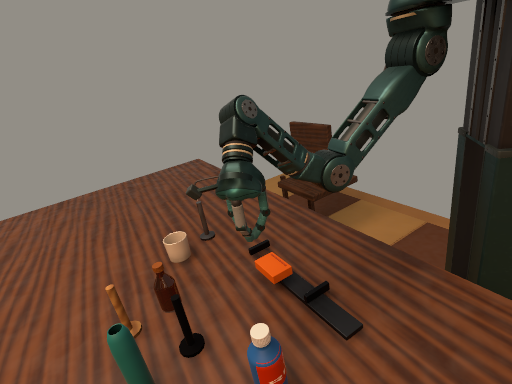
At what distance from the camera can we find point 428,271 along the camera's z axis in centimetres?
72.6

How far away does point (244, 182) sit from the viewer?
52.8 centimetres

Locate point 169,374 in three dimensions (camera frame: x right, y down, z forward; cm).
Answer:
(-17.4, 36.7, 59.0)

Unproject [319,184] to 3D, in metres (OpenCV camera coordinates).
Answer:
(0.149, -0.018, 0.687)

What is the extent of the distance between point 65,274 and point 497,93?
4.344 ft

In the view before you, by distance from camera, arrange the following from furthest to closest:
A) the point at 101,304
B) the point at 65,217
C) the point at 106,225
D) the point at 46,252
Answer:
the point at 65,217 → the point at 106,225 → the point at 46,252 → the point at 101,304

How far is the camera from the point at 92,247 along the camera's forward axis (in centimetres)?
114.2

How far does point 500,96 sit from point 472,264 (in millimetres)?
448

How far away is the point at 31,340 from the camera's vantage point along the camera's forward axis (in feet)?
2.43

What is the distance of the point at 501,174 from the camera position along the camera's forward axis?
65.8cm

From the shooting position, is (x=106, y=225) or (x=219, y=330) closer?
(x=219, y=330)

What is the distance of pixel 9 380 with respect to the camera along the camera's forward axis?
2.108 feet

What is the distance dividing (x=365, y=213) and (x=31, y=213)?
2.37m

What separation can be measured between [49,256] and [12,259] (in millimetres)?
172

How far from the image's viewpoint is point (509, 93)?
603 mm

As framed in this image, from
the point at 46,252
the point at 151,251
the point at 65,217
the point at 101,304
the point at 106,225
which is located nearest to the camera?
the point at 101,304

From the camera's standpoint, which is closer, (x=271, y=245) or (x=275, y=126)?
(x=275, y=126)

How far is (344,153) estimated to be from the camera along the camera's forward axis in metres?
0.67

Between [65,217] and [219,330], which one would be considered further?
[65,217]

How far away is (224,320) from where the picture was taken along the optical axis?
694 mm

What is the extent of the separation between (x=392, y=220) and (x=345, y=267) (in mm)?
1779

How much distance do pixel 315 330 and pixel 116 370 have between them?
429mm

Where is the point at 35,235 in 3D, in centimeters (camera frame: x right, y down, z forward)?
(-101.0, 19.9, 134.4)
